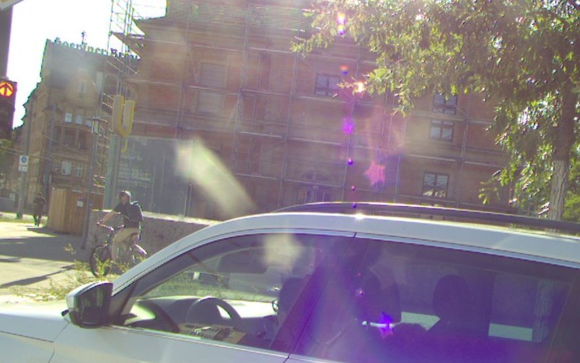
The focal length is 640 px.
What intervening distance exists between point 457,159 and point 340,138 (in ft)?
19.7

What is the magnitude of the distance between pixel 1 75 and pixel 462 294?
935 centimetres

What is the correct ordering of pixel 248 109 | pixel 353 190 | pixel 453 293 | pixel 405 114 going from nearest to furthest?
1. pixel 453 293
2. pixel 405 114
3. pixel 353 190
4. pixel 248 109

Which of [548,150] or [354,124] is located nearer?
[548,150]

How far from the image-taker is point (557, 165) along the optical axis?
4.61m

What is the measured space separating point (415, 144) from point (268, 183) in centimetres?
784

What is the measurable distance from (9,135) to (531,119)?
7171mm

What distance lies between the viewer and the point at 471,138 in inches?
1291

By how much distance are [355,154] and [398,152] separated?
245 centimetres

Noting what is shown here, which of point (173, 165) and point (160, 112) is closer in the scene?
point (173, 165)

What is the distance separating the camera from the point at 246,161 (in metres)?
34.2

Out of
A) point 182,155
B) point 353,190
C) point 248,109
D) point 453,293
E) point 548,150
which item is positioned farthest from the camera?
point 248,109

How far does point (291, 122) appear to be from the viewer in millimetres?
33145

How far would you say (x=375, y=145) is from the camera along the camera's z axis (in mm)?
32599

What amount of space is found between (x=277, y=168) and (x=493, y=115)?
28.2 m

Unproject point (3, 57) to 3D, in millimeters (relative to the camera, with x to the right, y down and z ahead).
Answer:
(-4003, -1639, 9728)

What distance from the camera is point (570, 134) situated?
4608 mm

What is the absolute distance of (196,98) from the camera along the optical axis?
34855 mm

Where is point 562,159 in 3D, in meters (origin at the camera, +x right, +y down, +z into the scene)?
(2.03, -0.16, 4.61)

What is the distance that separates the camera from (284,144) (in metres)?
33.2

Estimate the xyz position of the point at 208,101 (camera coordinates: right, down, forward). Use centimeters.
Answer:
(-418, -401, 3491)

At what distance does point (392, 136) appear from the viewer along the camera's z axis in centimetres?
3330

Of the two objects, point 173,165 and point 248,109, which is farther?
point 248,109
